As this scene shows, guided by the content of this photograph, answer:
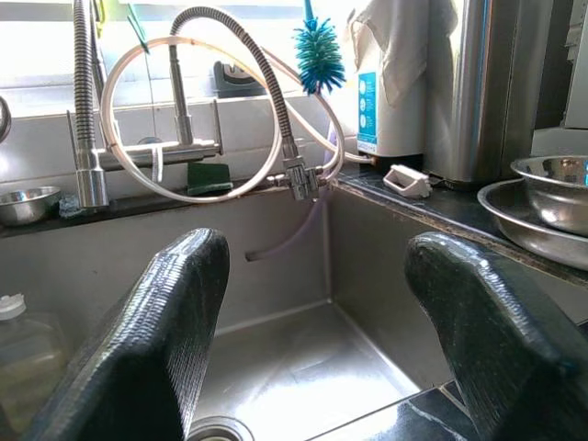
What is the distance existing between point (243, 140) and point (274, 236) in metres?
0.162

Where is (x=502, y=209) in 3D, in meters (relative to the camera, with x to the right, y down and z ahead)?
(0.186, -0.011, 0.330)

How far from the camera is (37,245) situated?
468 mm

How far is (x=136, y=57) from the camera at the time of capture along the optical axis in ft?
1.555

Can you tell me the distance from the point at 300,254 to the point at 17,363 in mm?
401

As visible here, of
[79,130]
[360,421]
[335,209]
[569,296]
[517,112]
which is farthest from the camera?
[335,209]

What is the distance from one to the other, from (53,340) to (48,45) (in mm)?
422

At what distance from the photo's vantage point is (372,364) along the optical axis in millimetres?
519

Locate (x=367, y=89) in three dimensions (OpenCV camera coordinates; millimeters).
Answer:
(108, -198, 553)

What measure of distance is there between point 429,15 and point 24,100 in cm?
57.5

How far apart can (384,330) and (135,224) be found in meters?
0.372

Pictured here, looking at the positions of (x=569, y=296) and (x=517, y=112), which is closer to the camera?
(x=569, y=296)

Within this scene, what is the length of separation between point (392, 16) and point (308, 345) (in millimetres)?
485

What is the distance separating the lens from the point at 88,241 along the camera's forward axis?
1.606 feet

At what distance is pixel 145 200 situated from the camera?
51.4cm

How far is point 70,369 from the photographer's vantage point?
0.182 ft

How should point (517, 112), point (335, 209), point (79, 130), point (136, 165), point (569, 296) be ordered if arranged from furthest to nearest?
point (335, 209), point (136, 165), point (517, 112), point (79, 130), point (569, 296)

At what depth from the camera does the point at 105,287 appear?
0.515 meters

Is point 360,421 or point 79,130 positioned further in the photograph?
point 79,130

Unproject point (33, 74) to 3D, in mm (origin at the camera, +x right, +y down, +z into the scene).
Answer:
(-390, -217, 543)

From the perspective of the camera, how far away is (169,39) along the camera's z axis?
0.470m

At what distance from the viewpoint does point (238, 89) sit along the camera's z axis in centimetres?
60.2

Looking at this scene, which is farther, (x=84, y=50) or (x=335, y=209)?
(x=335, y=209)
